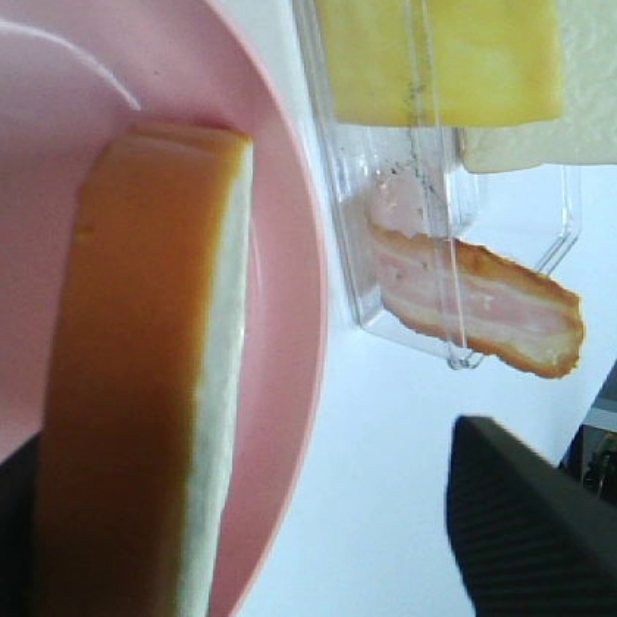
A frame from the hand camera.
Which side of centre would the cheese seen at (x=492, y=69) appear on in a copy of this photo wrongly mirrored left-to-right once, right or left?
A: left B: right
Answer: A
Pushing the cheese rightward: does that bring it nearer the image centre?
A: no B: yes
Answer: A
